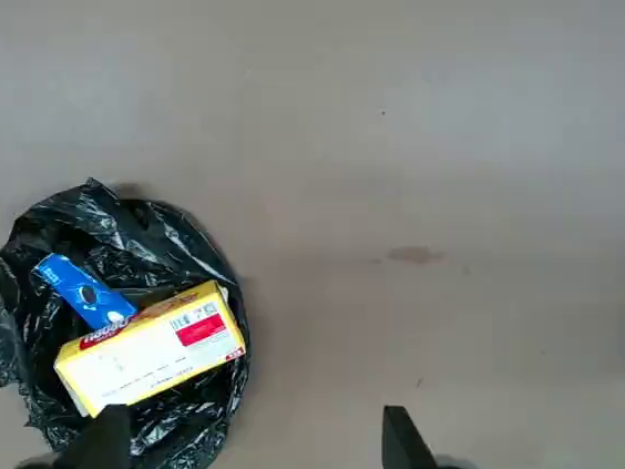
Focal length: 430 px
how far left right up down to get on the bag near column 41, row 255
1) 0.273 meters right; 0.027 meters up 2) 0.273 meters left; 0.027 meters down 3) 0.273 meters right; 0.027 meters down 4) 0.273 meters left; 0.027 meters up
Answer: 4
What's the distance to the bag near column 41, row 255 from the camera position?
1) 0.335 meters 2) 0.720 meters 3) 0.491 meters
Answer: 3
